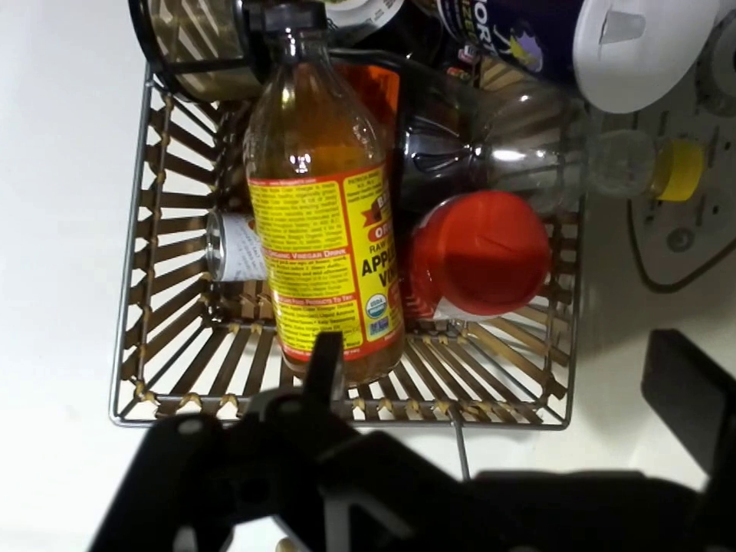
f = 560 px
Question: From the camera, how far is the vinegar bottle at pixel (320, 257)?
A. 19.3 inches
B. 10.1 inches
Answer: B

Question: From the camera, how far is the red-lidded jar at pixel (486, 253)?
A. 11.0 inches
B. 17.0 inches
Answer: A

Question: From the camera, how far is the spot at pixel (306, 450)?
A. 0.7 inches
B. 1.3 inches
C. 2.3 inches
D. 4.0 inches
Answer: D

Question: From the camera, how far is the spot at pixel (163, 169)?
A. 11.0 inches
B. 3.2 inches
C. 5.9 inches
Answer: A

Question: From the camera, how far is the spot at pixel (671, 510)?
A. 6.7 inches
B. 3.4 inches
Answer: B

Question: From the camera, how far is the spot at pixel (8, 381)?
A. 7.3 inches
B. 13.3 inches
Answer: B

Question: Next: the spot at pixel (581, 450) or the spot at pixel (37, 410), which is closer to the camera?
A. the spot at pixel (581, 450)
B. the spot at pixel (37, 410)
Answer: B

